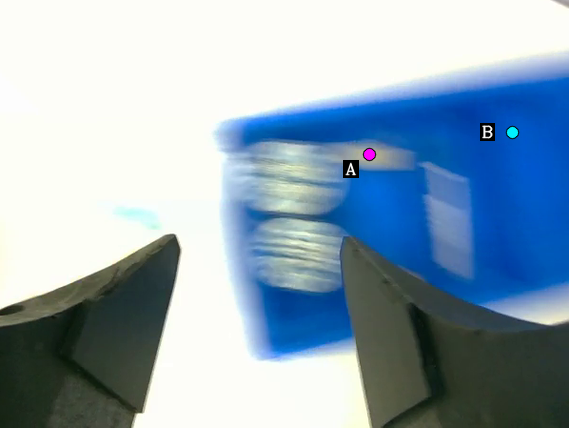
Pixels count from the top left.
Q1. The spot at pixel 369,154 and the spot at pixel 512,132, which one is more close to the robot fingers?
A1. spot at pixel 369,154

